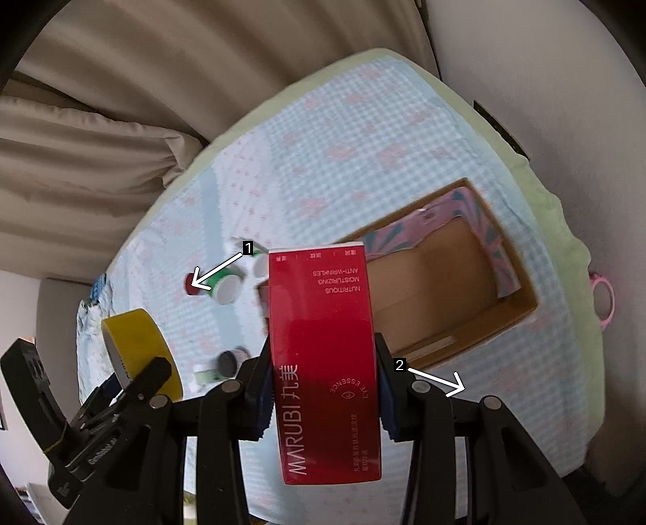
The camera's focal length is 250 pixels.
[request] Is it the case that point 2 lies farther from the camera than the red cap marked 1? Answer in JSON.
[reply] {"value": false}
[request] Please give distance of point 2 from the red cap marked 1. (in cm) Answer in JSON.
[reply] {"value_cm": 59}
